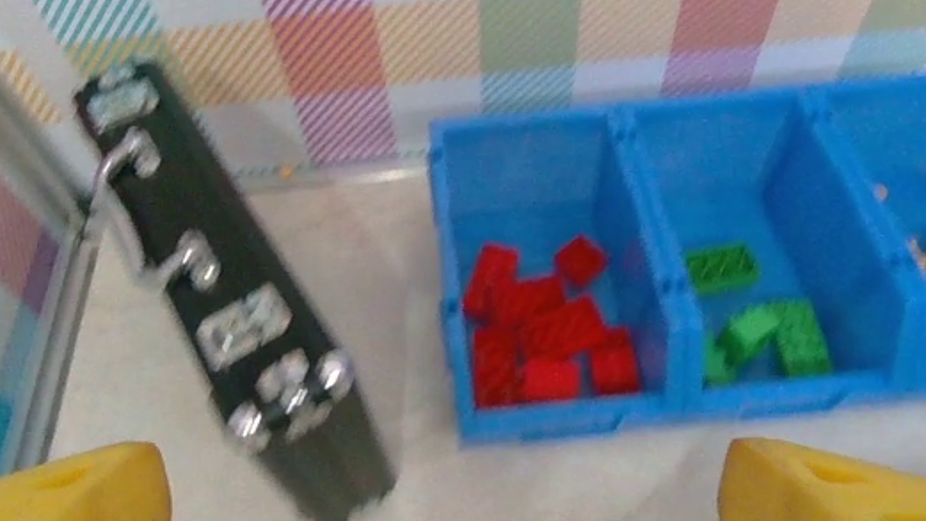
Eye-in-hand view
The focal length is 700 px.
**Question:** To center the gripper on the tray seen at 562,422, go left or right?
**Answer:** Right.

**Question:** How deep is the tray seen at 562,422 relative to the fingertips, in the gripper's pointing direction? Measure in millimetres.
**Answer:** 293 mm.

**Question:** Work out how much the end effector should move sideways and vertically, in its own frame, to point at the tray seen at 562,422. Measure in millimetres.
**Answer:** Right: 85 mm, down: 261 mm.

